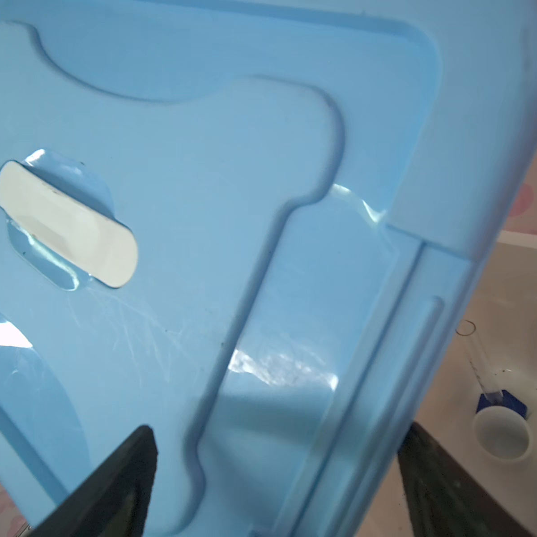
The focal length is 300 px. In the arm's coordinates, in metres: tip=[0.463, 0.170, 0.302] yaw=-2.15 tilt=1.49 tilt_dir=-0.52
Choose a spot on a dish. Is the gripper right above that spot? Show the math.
Dish: pixel (503, 434)
Where the gripper would land: (270, 441)
Gap right in the picture: about 0.074 m
Gap up in the picture: about 0.104 m
Picture right, in the arm's axes = (cos(yaw), sin(yaw)) = (cos(-2.15), sin(-2.15)) = (-0.547, -0.837)
Picture up, in the arm's axes = (-sin(yaw), cos(yaw)) = (0.837, -0.547)
Move = gap right * picture right + gap up * picture up = 0.074 * (-0.547, -0.837) + 0.104 * (0.837, -0.547) = (0.047, -0.119) m
Target = tip + move = (0.463, 0.170) + (0.047, -0.119) = (0.510, 0.051) m
Length of the move = sqrt(0.047^2 + (-0.119)^2) = 0.128 m
Lined up (within 0.02 m)? 0.128 >= 0.02, so no
